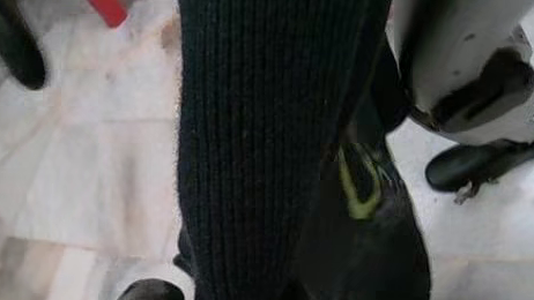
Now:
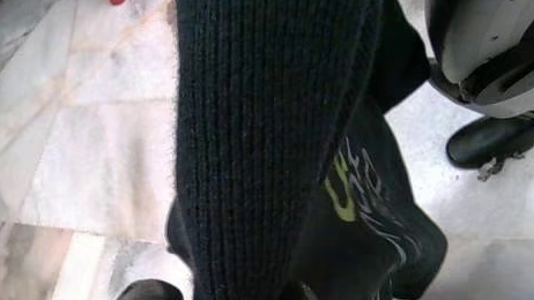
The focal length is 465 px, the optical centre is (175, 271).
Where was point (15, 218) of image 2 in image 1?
[9, 232]
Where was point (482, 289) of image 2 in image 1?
out of view
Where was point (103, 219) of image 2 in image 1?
[94, 234]
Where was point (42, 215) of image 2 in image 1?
[35, 229]
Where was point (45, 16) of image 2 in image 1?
[44, 36]
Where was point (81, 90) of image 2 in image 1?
[77, 108]
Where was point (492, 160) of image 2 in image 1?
[468, 185]
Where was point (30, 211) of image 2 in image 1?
[24, 225]
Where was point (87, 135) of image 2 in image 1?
[81, 152]
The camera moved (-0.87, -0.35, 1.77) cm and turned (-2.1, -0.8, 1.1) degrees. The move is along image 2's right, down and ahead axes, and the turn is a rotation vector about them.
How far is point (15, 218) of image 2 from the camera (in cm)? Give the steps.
Same point in image 1: (9, 232)
Lens distortion: small
With the camera's turn undone = (9, 232) rotated by (2.1, 0.8, -1.1) degrees = (15, 218)
Shift in x = 15 − 15 = 0 px, too small to triangulate
Depth ≈ 122.6 cm
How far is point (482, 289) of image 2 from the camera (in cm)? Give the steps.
Same point in image 1: out of view, so can't triangulate
Depth ≈ 65.8 cm
